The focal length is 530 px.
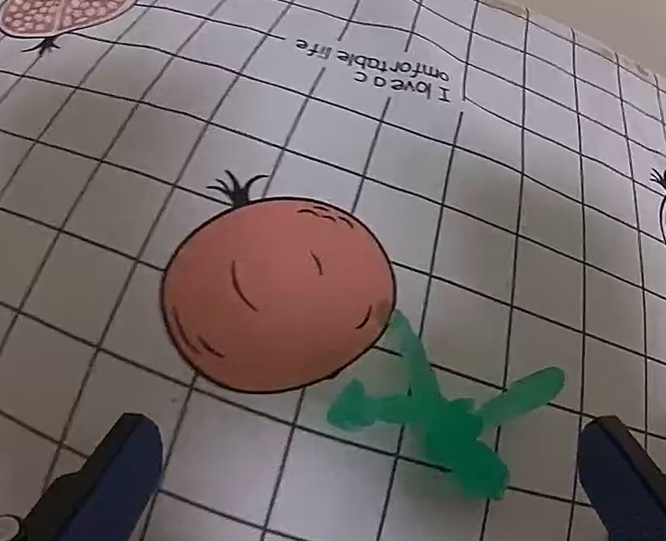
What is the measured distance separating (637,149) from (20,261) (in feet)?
0.869

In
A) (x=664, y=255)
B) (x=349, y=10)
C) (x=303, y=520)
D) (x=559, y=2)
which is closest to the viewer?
(x=303, y=520)

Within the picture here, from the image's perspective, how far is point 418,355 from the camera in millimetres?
143

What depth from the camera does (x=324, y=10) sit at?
223 millimetres

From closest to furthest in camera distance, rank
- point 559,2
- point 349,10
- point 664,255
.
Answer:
point 664,255 < point 349,10 < point 559,2

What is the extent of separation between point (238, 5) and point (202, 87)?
0.058 meters

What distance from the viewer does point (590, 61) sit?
0.811 ft

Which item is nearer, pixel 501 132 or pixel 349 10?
pixel 501 132

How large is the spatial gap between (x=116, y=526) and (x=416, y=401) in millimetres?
82

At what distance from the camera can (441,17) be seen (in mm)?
236

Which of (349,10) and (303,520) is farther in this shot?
(349,10)

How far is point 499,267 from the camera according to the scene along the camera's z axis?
173mm

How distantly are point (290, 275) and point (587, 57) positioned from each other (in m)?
0.214

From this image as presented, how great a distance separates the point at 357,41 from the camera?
0.216m

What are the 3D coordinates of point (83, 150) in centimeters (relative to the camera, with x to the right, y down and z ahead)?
(-8.8, -4.2, 16.6)

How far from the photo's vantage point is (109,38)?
0.194 metres

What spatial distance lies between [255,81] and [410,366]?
0.124m

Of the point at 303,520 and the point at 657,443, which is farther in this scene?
the point at 657,443

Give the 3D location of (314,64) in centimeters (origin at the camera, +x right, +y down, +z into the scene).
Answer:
(-0.8, -8.4, 20.4)

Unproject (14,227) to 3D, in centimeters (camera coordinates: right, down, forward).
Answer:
(-10.4, -1.4, 14.8)

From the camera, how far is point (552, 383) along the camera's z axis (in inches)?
5.35

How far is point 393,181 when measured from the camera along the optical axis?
0.594 ft
